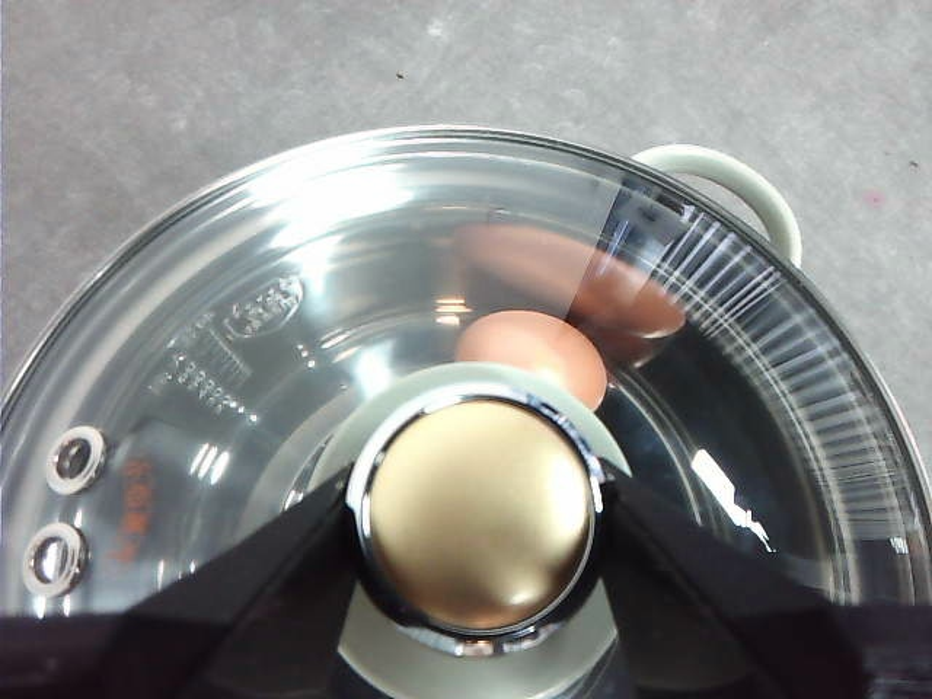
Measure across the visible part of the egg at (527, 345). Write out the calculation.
Actual span ≈ 5.0 cm
Endpoints: (471, 324), (608, 377)
Span in the image = √((608 − 471)² + (377 − 324)²) = 147 px
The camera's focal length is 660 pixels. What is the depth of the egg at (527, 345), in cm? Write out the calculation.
Distance from the camera = focal length × actual span / span in the image = 660 × 5.0 / 147 = 22.4 cm
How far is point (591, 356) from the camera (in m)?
0.220
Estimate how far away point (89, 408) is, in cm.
17.4
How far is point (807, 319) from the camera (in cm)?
19.2
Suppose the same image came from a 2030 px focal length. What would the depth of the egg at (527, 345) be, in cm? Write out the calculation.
Distance from the camera = focal length × actual span / span in the image = 2030 × 5.0 / 147 = 69.0 cm
